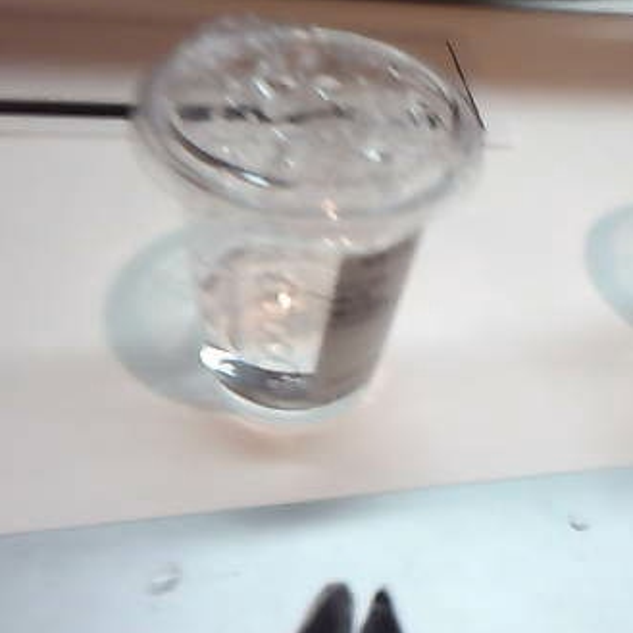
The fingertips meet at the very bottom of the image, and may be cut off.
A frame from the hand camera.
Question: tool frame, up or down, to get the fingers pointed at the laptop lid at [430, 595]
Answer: Down.

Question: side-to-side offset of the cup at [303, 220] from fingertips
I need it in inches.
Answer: 1.1 in left.

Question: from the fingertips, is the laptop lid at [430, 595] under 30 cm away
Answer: Yes.

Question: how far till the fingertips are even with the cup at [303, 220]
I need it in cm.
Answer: 13.5 cm.

